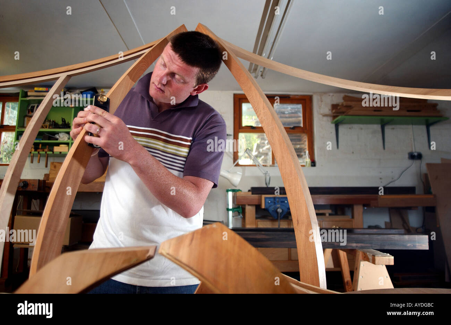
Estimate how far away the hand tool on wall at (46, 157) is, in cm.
401.6
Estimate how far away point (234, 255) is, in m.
0.370
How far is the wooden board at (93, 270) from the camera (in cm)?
35.2
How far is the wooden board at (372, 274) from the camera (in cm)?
188.3
